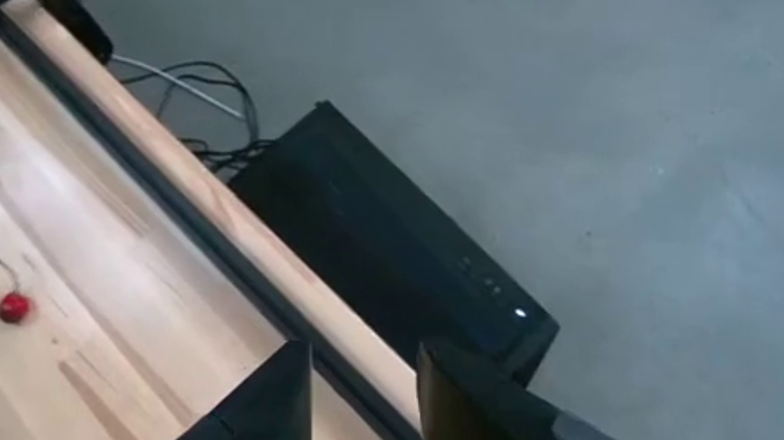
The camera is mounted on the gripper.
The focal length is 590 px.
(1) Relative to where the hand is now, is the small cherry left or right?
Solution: Left
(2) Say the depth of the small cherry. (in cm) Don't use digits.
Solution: Forty-five centimetres
